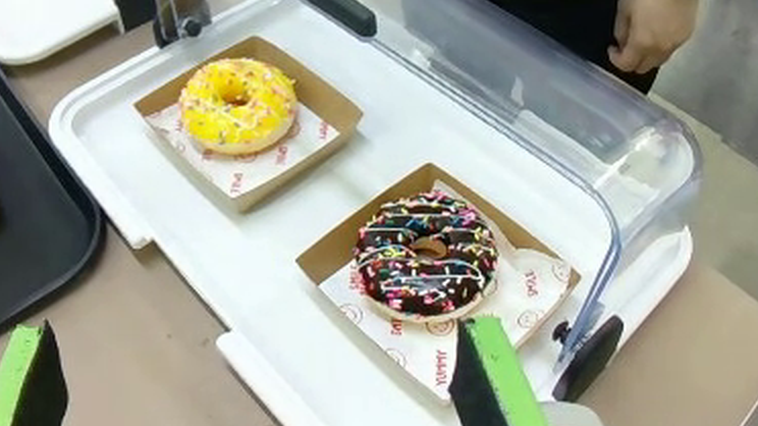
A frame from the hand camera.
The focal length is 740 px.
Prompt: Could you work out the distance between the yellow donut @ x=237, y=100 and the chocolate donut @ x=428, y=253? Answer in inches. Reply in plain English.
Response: The distance from the yellow donut @ x=237, y=100 to the chocolate donut @ x=428, y=253 is 8.4 inches.

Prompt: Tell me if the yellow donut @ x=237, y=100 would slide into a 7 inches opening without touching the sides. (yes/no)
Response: yes

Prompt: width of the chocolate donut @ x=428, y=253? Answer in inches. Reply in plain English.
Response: The chocolate donut @ x=428, y=253 is approximately 3.6 inches in width.

